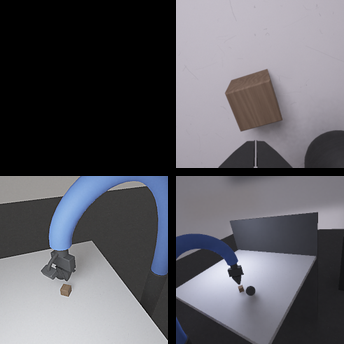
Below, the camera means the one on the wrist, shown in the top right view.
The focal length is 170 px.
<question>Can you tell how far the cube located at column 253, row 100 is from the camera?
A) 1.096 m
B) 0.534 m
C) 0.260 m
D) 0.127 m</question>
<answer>D</answer>
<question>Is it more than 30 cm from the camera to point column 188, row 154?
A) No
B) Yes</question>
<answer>A</answer>
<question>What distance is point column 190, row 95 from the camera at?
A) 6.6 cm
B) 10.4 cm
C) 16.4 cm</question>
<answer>C</answer>
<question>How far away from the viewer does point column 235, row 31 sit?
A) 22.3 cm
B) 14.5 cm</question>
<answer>B</answer>
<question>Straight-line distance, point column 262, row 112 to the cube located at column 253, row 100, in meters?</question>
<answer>0.012 m</answer>
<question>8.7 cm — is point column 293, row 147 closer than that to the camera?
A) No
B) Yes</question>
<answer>A</answer>
